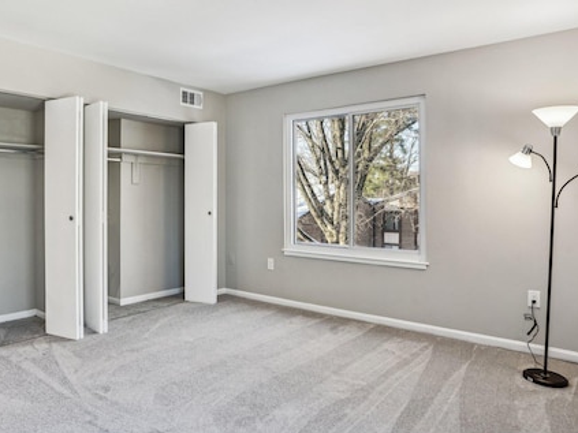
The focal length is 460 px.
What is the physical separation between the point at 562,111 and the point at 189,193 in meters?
3.50

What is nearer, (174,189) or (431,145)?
(431,145)

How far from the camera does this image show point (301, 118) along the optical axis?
16.4 ft

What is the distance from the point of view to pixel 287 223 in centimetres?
509

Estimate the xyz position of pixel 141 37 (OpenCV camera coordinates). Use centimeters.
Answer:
(-117, -142, 347)

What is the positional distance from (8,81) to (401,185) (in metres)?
3.51

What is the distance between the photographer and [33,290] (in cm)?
441

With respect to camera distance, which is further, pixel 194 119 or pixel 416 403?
pixel 194 119

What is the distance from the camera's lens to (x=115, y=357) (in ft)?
10.9

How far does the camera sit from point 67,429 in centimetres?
228

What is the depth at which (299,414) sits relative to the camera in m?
2.60

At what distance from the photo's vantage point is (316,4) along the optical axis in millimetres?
2992

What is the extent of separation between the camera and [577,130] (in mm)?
3562

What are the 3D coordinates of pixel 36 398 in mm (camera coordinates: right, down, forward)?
(-1512, 1088, 2606)

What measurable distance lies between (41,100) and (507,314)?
427 cm

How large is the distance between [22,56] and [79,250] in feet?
5.42

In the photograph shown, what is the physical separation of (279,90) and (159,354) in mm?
3088

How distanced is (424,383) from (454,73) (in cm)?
251

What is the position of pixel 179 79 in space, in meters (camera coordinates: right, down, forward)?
(-1.17, -1.45, 4.72)

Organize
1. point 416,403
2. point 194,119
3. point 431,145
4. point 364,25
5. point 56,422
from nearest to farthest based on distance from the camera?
point 56,422, point 416,403, point 364,25, point 431,145, point 194,119

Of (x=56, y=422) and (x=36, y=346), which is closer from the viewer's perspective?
(x=56, y=422)

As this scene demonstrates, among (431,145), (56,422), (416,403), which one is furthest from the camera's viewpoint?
(431,145)

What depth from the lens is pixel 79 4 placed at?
283cm
